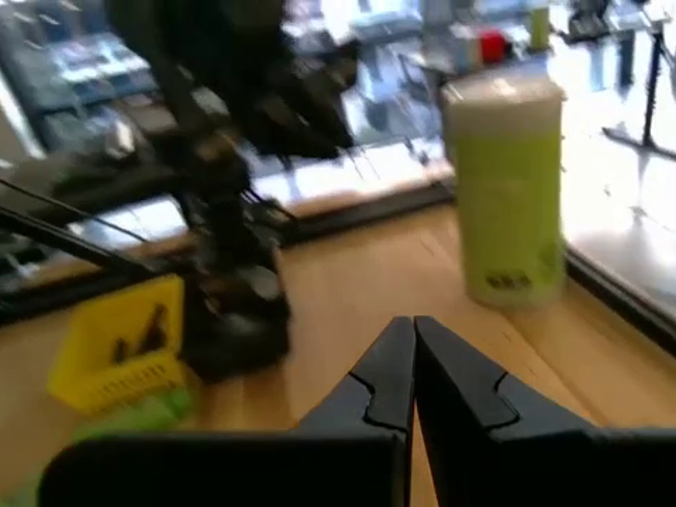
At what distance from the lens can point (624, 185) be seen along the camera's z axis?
2.436 m

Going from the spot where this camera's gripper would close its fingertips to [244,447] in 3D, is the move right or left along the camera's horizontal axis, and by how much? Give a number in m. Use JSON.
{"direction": "left", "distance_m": 0.027}

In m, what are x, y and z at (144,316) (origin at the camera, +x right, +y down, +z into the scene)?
(-0.226, 0.074, 0.555)

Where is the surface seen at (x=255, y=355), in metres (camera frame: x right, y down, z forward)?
(-0.079, 0.099, 0.449)

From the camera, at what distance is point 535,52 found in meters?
2.122

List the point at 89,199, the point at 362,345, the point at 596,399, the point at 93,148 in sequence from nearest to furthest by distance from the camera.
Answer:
1. the point at 596,399
2. the point at 362,345
3. the point at 89,199
4. the point at 93,148

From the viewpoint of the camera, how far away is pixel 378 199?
0.754 metres

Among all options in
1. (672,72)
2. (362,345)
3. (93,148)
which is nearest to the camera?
(362,345)

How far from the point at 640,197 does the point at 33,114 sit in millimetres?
3801

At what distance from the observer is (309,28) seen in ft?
10.683

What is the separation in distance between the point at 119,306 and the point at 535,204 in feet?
1.538

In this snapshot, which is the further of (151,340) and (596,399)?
(151,340)

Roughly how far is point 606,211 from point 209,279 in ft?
7.455

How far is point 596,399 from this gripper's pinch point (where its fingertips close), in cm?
31.2

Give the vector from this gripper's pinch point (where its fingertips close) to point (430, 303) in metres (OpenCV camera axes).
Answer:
(0.083, 0.037, 0.389)

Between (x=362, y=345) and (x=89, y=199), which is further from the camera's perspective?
(x=89, y=199)

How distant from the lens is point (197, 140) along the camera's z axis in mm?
357

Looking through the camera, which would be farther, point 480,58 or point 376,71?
point 376,71

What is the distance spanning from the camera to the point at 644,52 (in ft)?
11.178

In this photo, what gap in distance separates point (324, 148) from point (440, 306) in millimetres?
224

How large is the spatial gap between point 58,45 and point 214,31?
3.396 metres

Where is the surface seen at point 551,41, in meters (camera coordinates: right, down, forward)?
(1.052, -1.046, 2.153)

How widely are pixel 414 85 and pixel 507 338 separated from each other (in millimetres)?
3093

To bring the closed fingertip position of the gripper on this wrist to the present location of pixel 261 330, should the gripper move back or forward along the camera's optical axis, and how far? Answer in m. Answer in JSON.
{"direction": "forward", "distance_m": 0.327}

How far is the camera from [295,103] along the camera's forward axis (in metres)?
0.389

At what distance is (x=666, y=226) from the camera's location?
6.512 feet

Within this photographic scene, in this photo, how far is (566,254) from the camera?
48.8cm
